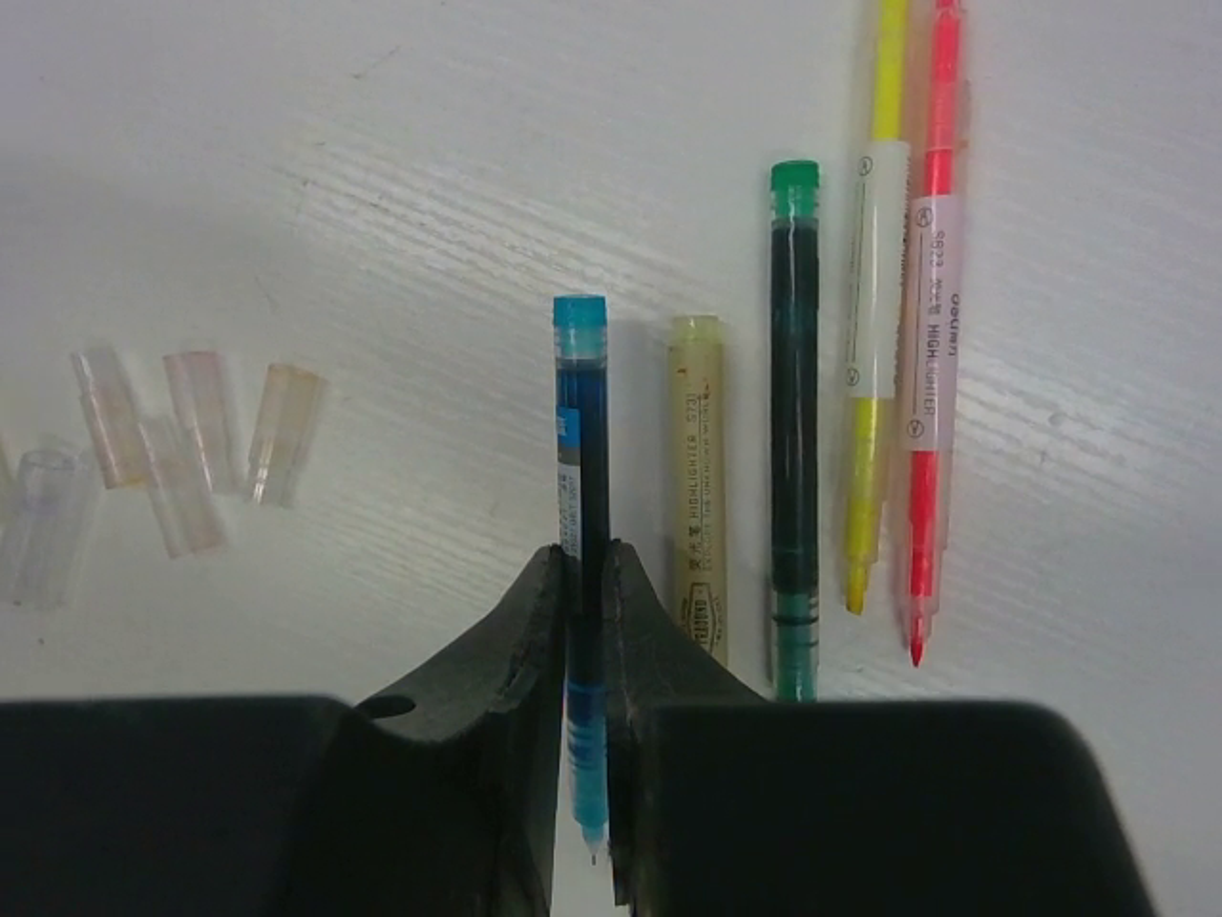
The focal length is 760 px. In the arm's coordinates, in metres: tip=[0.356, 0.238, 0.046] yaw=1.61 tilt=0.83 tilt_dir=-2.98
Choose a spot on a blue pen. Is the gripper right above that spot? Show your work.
Blue pen: at (579, 404)
Spot straight below the gripper: (600, 548)
Gap right in the image ≈ 0.003 m
Gap up in the image ≈ 0.030 m
Image right, in the arm's axes = (cos(yaw), sin(yaw)) = (cos(1.61), sin(1.61)) = (-0.039, 0.999)
Image up, in the arm's axes = (-sin(yaw), cos(yaw)) = (-0.999, -0.039)
Move = gap right × image right + gap up × image up = 0.003 × (-0.039, 0.999) + 0.030 × (-0.999, -0.039) = (-0.030, 0.002) m
Target = tip + move = (0.356, 0.238) + (-0.030, 0.002) = (0.326, 0.240) m
Length of the move = √((-0.030)² + 0.002²) = 0.030 m
Lined up (within 0.02 m)? 0.030 ≥ 0.02, so no
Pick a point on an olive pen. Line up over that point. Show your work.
Olive pen: at (699, 478)
Spot straight below the gripper: (600, 548)
Gap right in the image ≈ 0.023 m
Gap up in the image ≈ 0.015 m
Image right, in the arm's axes = (cos(yaw), sin(yaw)) = (cos(1.61), sin(1.61)) = (-0.039, 0.999)
Image up, in the arm's axes = (-sin(yaw), cos(yaw)) = (-0.999, -0.039)
Move = gap right × image right + gap up × image up = 0.023 × (-0.039, 0.999) + 0.015 × (-0.999, -0.039) = (-0.016, 0.022) m
Target = tip + move = (0.356, 0.238) + (-0.016, 0.022) = (0.340, 0.260) m
Length of the move = √((-0.016)² + 0.022²) = 0.027 m
Already lined up (within 0.02 m)? 0.027 ≥ 0.02, so no
